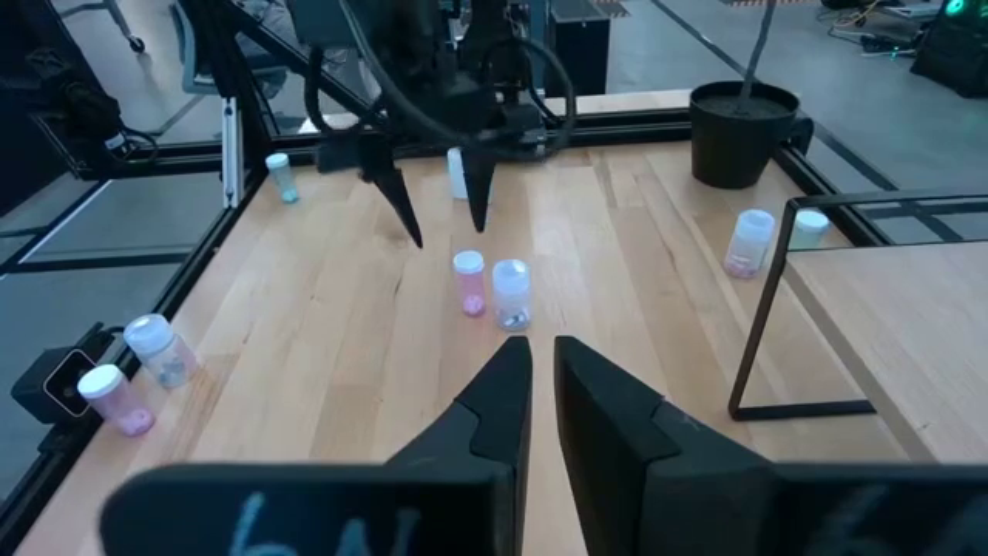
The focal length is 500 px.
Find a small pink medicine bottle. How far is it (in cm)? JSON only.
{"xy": [104, 386], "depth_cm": 36.7}
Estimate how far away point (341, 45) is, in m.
0.310
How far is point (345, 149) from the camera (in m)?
0.359
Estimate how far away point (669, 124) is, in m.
0.736
